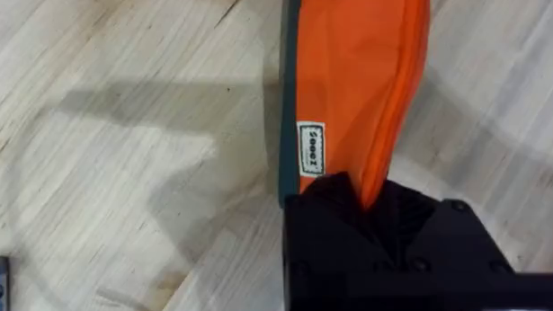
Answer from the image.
Operator: Give a pixel on the orange fabric, and its distance along the optical axis in cm.
Robot: 360,100, 18.0 centimetres
